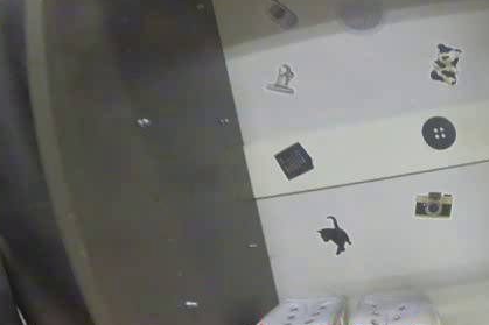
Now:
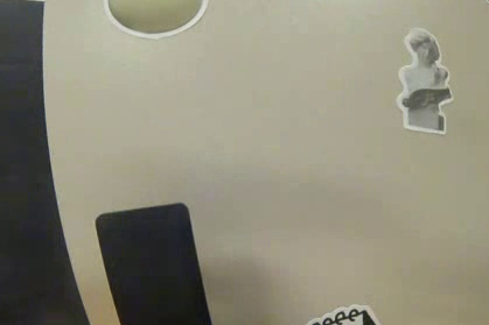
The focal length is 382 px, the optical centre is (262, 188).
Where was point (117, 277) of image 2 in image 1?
moved
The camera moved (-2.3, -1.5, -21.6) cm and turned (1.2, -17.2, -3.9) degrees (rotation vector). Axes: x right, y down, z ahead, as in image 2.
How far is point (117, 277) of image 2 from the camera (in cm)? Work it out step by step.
Same point in image 1: it moved, so can't triangulate
Estimated depth ≈ 11.5 cm
